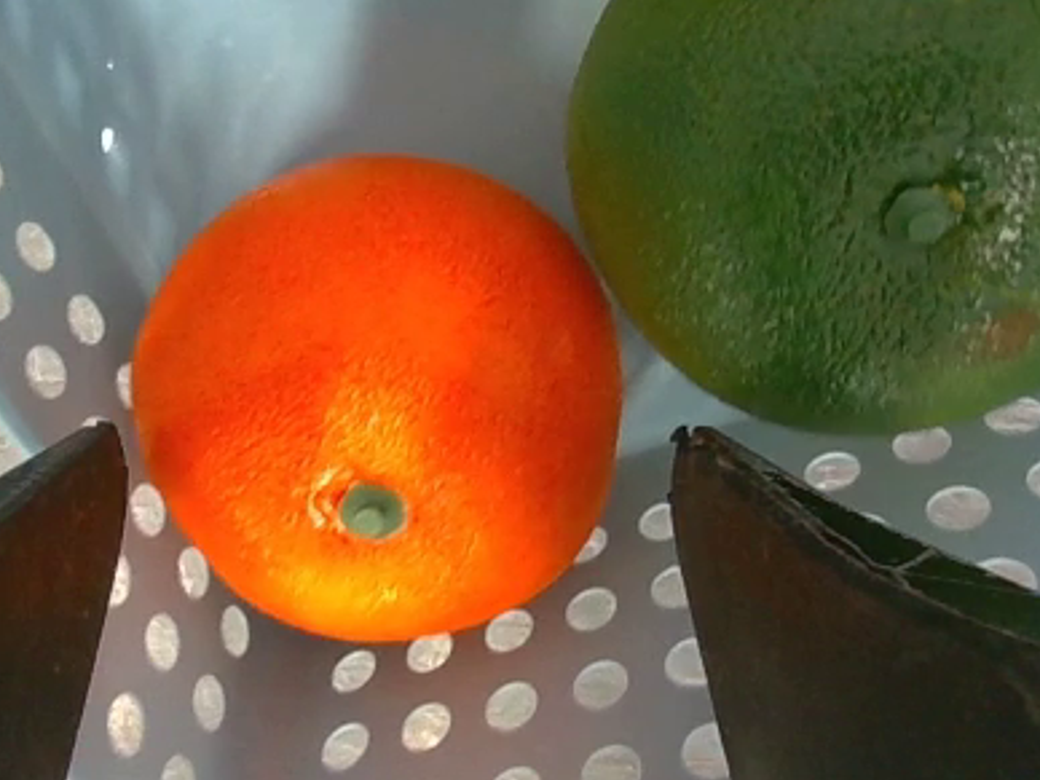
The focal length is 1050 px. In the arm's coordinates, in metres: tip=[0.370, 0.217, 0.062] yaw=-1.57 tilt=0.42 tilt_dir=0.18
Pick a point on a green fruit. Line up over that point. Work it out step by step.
Green fruit: pixel (893, 116)
Where the gripper would land: (394, 440)
Error right in the image ≈ 0.056 m
Error up in the image ≈ 0.051 m
Image right, in the arm's axes = (cos(yaw), sin(yaw)) = (cos(-1.57), sin(-1.57)) = (0.001, -1.000)
Image up, in the arm's axes = (-sin(yaw), cos(yaw)) = (1.000, 0.001)
Move = error right * image right + error up * image up = 0.056 * (0.001, -1.000) + 0.051 * (1.000, 0.001) = (0.051, -0.056) m
Goal = tip + move = (0.370, 0.217) + (0.051, -0.056) = (0.421, 0.161) m
Distance to move = sqrt(0.051^2 + (-0.056)^2) = 0.076 m
Lined up before the move (within 0.02 m)? 0.076 >= 0.02, so no
